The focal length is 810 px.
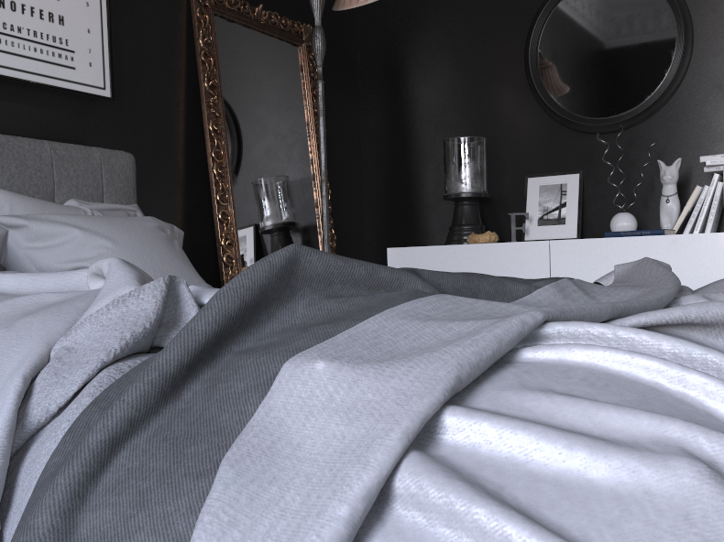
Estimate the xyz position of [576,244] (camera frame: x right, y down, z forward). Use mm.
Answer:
(1047, -127, 3927)

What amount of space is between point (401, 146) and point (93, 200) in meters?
2.39

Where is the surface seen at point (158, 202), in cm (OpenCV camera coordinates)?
(-93, -31, 376)

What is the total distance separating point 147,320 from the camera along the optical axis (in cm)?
129

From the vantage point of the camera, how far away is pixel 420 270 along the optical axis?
138 cm

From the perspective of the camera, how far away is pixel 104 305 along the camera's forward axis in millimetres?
1333

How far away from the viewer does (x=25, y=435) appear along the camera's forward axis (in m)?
1.11

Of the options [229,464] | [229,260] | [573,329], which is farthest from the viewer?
[229,260]

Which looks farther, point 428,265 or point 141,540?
point 428,265

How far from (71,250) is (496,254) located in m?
2.25

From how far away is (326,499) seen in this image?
0.72m

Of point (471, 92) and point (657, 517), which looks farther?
point (471, 92)

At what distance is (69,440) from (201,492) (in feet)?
0.75

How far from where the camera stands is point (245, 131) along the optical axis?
4.17 meters

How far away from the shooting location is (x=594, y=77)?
14.7 feet

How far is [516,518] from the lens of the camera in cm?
66

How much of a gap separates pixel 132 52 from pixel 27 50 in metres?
0.59

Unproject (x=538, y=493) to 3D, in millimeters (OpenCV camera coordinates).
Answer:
(159, 200, 719)

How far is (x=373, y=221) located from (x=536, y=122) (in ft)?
4.02

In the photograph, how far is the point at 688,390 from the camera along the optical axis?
2.91 feet

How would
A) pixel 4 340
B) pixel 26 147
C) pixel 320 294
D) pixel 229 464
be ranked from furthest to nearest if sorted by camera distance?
pixel 26 147, pixel 4 340, pixel 320 294, pixel 229 464

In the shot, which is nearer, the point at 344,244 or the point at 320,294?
the point at 320,294

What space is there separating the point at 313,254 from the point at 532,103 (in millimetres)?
3783
